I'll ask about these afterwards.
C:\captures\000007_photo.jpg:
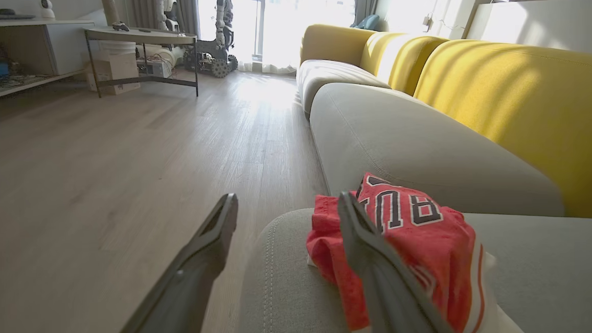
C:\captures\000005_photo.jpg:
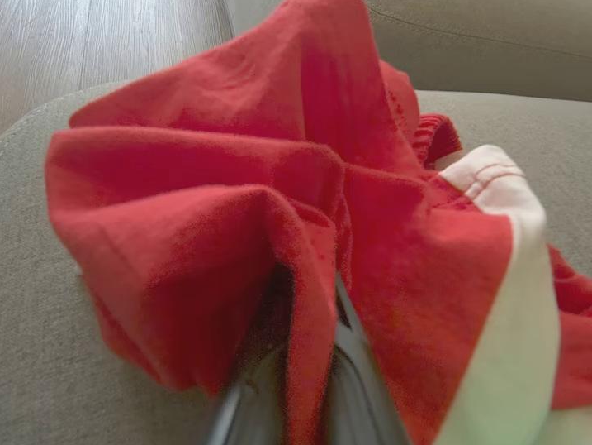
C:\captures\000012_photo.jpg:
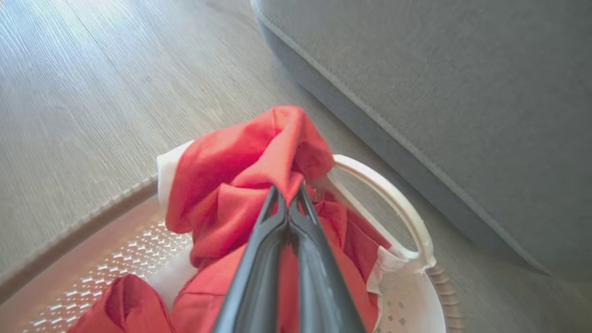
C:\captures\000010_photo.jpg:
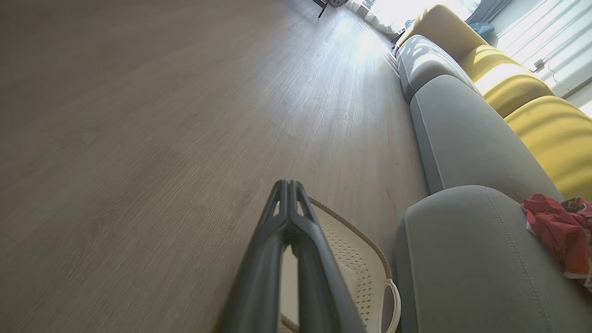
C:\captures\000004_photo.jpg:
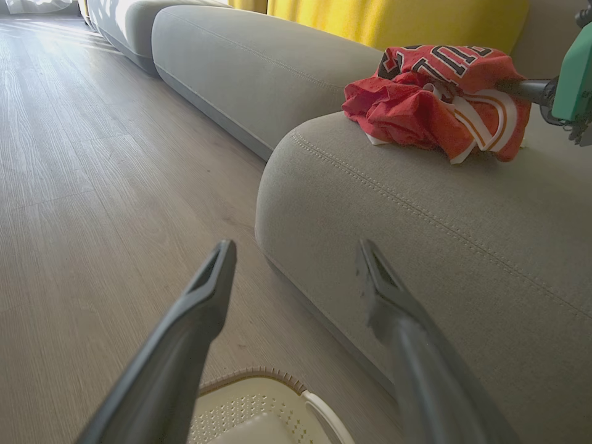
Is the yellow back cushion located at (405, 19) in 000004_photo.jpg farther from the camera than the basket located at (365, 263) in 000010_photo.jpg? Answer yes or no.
yes

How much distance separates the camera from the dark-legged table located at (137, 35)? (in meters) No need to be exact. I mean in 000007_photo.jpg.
1.75 m

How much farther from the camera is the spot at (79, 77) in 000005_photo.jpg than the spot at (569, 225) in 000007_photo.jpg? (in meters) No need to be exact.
0.27 m

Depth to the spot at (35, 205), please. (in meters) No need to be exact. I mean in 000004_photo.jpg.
0.74 m

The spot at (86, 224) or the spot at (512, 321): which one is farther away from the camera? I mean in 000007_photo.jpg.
the spot at (86, 224)

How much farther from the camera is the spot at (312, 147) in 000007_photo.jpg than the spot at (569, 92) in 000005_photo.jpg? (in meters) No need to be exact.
1.05 m

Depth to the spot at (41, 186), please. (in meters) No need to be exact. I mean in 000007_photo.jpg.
0.93 m

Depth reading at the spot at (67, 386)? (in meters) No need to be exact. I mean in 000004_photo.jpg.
0.45 m

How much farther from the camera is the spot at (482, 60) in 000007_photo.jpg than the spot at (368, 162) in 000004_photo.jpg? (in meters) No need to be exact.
0.70 m

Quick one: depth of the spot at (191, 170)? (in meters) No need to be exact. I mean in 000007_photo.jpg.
1.15 m

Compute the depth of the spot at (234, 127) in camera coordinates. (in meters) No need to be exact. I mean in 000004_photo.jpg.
1.03 m

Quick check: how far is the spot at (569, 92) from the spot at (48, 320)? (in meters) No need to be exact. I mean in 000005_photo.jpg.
0.57 m

